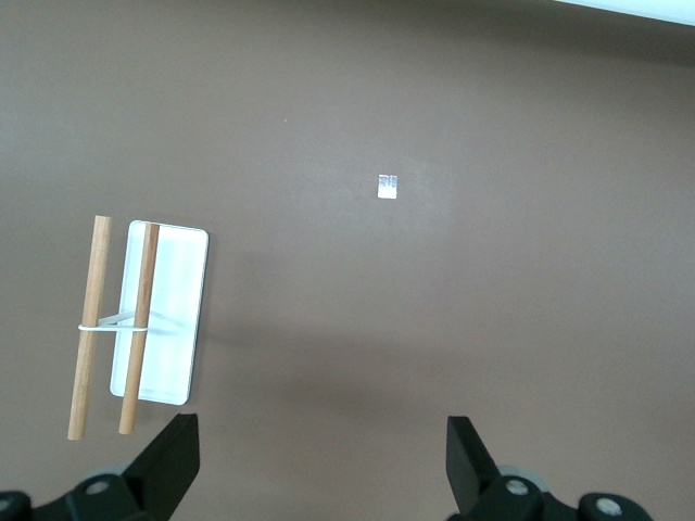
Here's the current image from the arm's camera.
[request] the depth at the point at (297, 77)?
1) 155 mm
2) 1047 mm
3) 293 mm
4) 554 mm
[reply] 4
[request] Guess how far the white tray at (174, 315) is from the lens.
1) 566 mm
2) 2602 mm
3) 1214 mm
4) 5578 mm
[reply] 1
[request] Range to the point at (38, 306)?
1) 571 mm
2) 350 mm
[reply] 1
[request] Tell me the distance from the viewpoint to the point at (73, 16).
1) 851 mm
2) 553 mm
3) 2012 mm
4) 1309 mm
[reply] 2
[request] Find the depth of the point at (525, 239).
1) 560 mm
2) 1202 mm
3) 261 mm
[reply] 1
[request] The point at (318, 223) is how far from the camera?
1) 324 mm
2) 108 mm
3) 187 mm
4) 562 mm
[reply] 4
